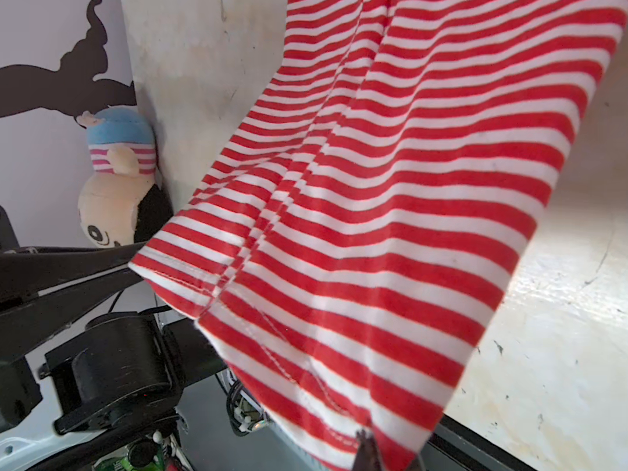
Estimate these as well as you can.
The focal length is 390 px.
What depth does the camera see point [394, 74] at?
17.8 cm

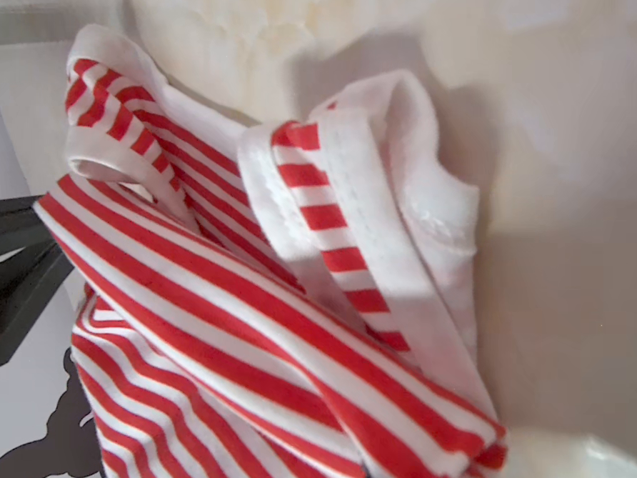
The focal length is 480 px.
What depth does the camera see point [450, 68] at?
8.3 cm

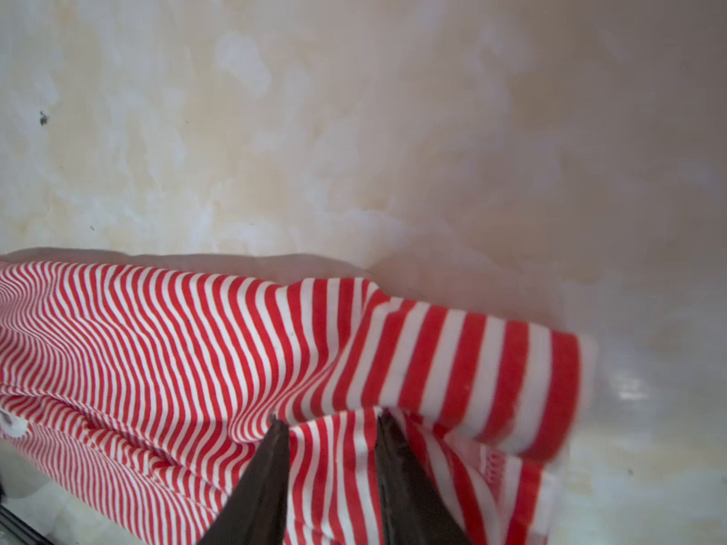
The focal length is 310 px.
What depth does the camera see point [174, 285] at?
13.2 cm

